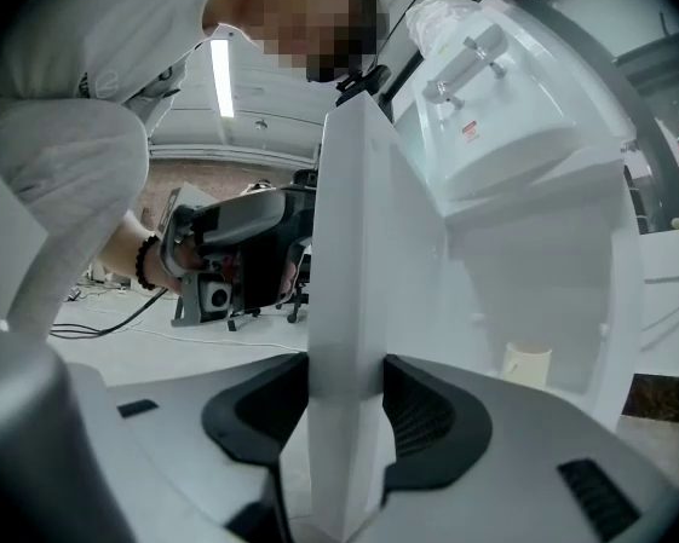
Input: Quick check: how far is the point at [312, 119] from the point at [230, 171]? Answer in mm. A rough figure will do.
Output: 1682mm
Input: Depth estimate for the point at [230, 171], please. Answer in mm. A rough figure will do.
Output: 2779mm
Input: Along the viewing direction, how far away is the point at [228, 279]? Answer in mm. A rough figure will do.
Output: 153mm
Input: how far away is the point at [286, 327] from the camera in this shot
Answer in mm. A rough figure will do.
Output: 1077mm
Input: In this picture, how far from the camera is the point at [487, 178]? Answer in mm. A rough figure will do.
Output: 181mm
Input: Is the point at [312, 119] out past 5000mm from the camera? Reply YES or NO.
Output: NO
Input: Taking depth into account, what's the distance between the point at [228, 279] and the point at [487, 178]? Answer in mm. A rough figure will do.
Output: 323mm
